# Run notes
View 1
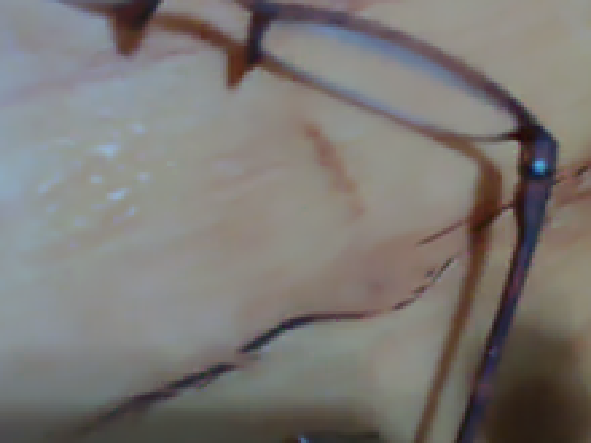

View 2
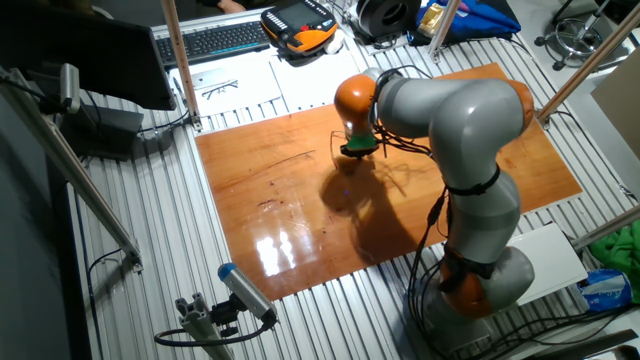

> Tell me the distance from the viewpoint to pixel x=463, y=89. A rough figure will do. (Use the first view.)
237 mm
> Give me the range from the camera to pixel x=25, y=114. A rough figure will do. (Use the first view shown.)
211 mm
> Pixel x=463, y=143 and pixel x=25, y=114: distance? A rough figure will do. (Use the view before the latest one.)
84 mm
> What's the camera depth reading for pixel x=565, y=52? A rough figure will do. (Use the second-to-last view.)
244 mm
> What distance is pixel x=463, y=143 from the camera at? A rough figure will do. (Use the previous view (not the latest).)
237 mm
